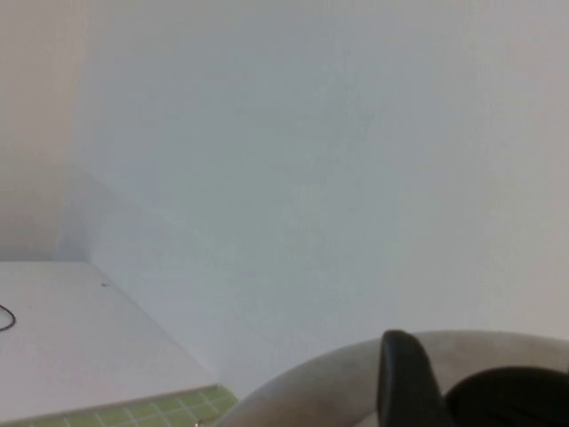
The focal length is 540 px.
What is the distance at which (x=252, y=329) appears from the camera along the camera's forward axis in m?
0.718

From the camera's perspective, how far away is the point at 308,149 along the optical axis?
0.620 meters

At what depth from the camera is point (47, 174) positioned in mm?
1059

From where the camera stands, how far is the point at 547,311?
44.5cm

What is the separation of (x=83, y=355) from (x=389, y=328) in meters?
0.460

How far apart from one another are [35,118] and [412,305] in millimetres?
798

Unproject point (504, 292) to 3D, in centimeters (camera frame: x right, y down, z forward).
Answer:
(19.1, 5.8, 46.9)

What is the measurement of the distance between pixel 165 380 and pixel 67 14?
667mm

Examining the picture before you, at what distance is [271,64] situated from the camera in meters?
0.655

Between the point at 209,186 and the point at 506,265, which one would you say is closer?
the point at 506,265

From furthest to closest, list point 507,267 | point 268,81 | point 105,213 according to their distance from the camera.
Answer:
point 105,213
point 268,81
point 507,267

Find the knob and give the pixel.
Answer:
[515,400]

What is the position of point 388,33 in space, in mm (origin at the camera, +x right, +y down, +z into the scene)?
(103, -188, 532)

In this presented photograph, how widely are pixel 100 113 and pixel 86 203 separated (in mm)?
174

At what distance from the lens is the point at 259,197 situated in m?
0.687

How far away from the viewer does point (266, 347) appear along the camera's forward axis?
702 mm

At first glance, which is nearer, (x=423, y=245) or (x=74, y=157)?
(x=423, y=245)

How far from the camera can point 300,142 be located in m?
0.628
